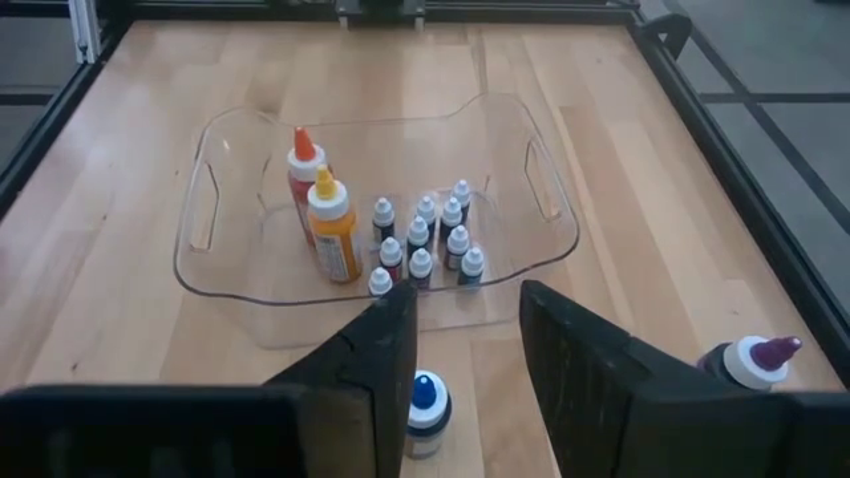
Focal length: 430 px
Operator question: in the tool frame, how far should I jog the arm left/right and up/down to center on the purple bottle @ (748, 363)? right by 180 millimetres; down by 101 millimetres
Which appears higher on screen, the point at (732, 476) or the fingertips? the fingertips
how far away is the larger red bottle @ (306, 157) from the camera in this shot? about 315 millimetres
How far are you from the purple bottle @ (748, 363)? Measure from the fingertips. about 236 millimetres
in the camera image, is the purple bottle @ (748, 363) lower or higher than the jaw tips lower
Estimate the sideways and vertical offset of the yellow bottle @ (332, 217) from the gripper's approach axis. left by 76 millimetres; down by 35 millimetres
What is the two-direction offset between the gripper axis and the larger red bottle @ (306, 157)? left by 98 millimetres; up by 1 millimetre
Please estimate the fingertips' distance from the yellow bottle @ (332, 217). about 209 millimetres
